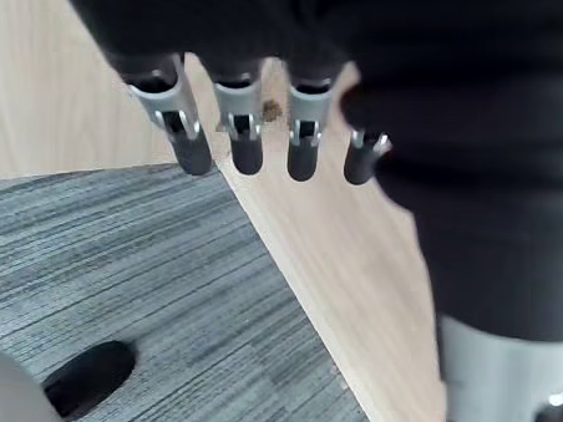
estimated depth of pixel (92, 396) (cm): 46.8
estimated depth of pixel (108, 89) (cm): 40.4
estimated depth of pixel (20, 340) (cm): 48.2
